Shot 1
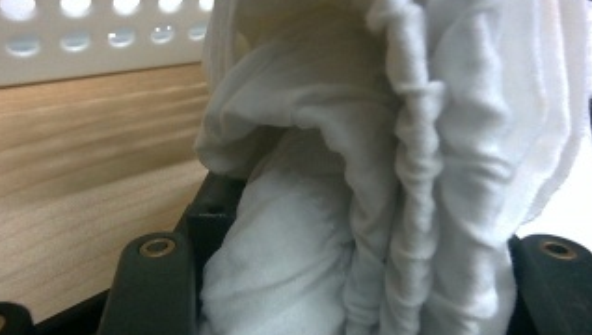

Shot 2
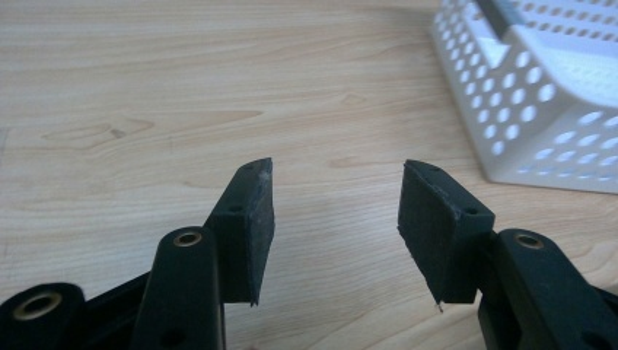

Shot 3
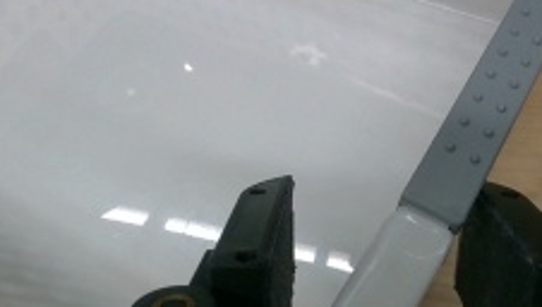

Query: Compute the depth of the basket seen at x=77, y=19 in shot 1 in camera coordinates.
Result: 12 centimetres
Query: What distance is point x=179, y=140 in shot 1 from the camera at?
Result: 16 centimetres
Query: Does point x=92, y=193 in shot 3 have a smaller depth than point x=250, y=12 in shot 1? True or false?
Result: false
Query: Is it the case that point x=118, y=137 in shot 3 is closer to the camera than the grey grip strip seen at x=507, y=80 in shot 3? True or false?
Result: false
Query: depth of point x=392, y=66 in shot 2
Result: 28 centimetres
